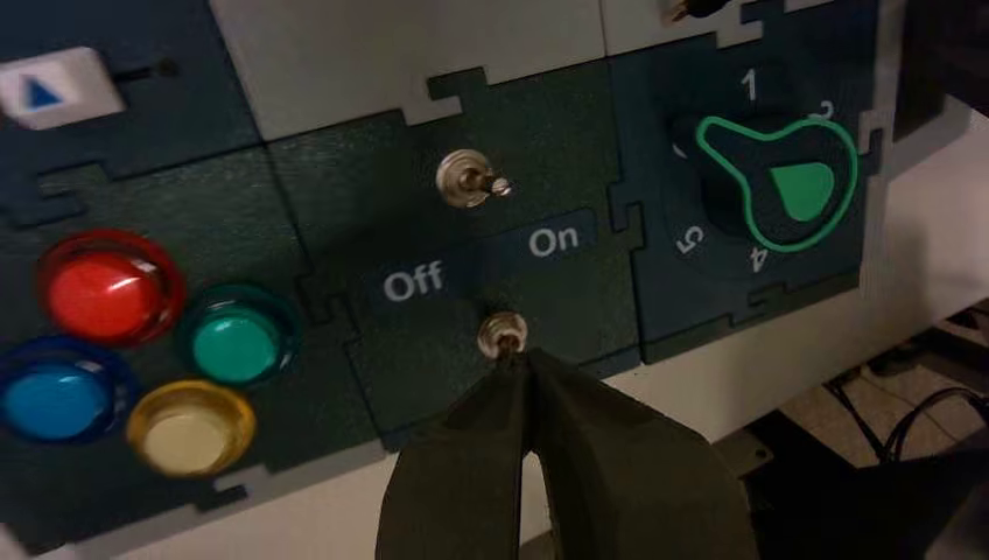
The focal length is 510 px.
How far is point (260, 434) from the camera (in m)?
0.160
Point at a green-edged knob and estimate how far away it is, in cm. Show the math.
Location: (779, 181)
Edge pixels: (701, 184), (856, 184)
Size in the image = 856 − 701 = 155 px
Real size ≈ 4.8 cm
Distance = focal length × real size ÷ size in the image = 510 × 4.8 ÷ 155 = 15.8 cm
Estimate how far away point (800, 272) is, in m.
0.194
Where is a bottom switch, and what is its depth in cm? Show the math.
Location: (502, 335)
Edge pixels: (477, 335), (527, 335)
Size in the image = 527 − 477 = 50 px
Real size ≈ 1.7 cm
Distance = focal length × real size ÷ size in the image = 510 × 1.7 ÷ 50 = 17.3 cm
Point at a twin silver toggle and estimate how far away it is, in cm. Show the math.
Location: (471, 181)
Edge pixels: (437, 189), (493, 167)
Size in the image = √((493 − 437)² + (189 − 167)²) = 60 px
Real size ≈ 1.7 cm
Distance = focal length × real size ÷ size in the image = 510 × 1.7 ÷ 60 = 14.4 cm
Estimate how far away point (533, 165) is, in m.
0.153
